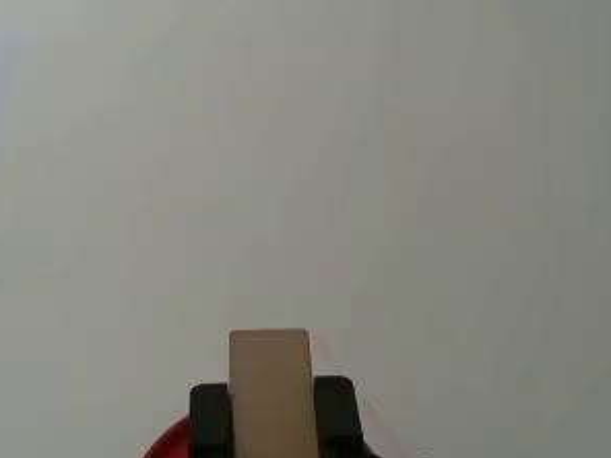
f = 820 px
is the surface at (269, 314) closer than 0.58 meters to the camera
Write 1 for yes and 0 for no.
=> 1
how far apart the surface at (323, 430) and the surface at (83, 56)
No need to be exact.
=> 0.20 meters
closer to camera: the surface at (500, 256) or the surface at (83, 56)?
=> the surface at (500, 256)
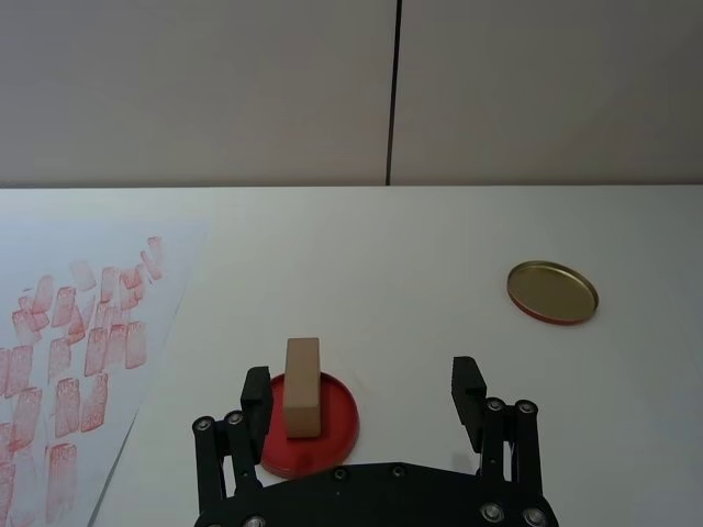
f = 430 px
is the surface at (29, 69) closer than 0.69 meters to the camera
Write 1 for yes and 0 for no.
=> 1
how far apart the surface at (412, 21) and the surface at (105, 275)
No need to be exact.
=> 0.31 meters
